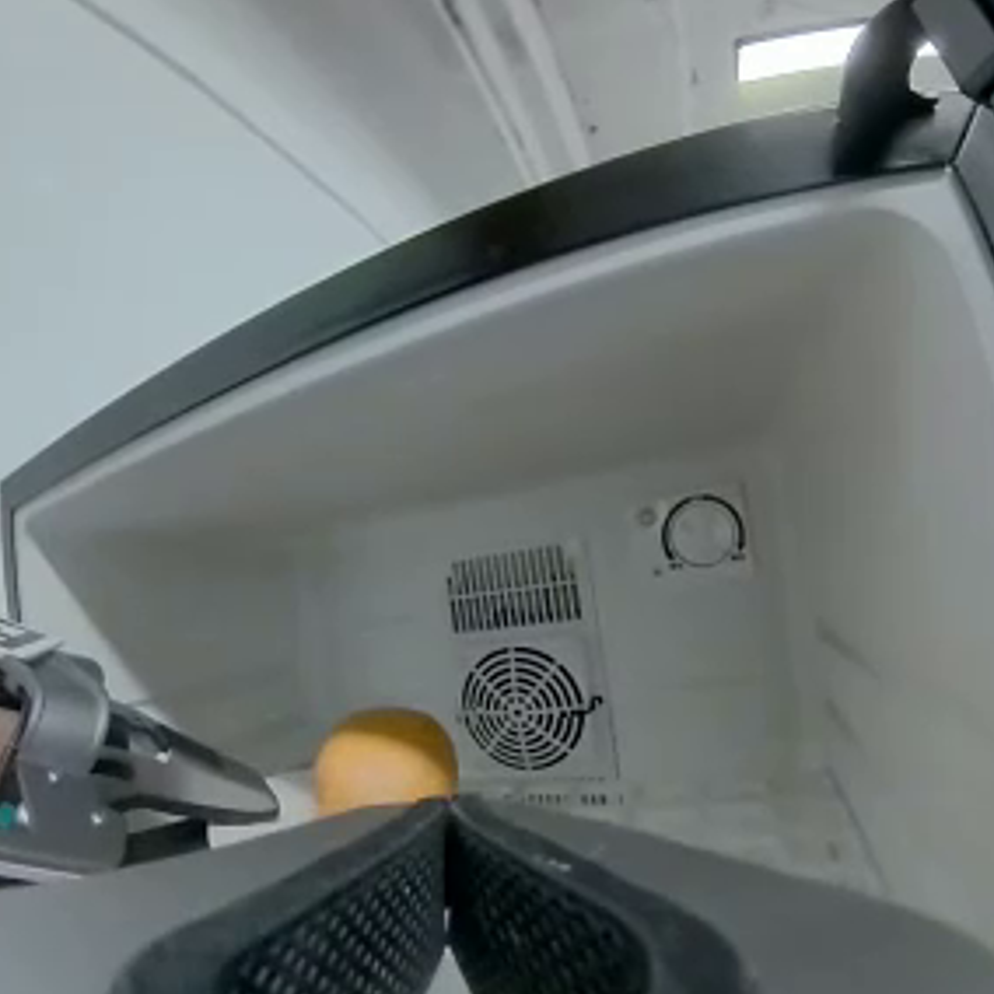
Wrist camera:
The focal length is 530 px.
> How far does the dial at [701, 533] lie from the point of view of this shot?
Estimated at 26.9 centimetres.
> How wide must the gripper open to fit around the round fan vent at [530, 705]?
Around 8.0 centimetres across.
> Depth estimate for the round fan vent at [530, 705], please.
It's about 31.2 centimetres away.
